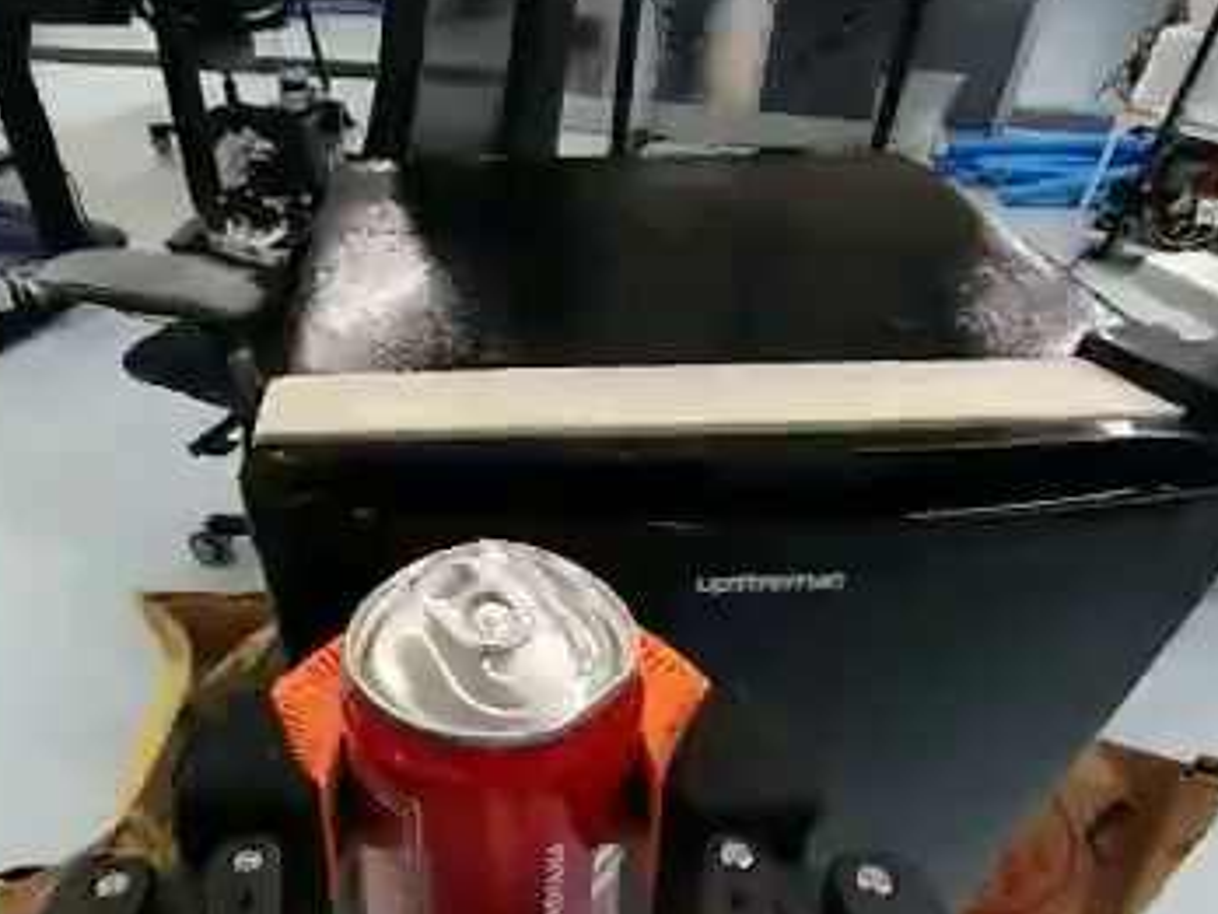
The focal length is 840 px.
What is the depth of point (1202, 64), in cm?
203.1
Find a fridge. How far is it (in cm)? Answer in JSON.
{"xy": [820, 726], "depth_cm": 45.5}
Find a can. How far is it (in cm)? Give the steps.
Pixel: (484, 898)
Edges: (358, 815), (624, 815)
Apparent size = 624 - 358 = 266 px
Physical size ≈ 4.8 cm
Depth = focal length × physical size / apparent size = 840 × 4.8 / 266 = 15.2 cm
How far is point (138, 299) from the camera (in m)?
0.872
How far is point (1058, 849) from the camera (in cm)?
86.4
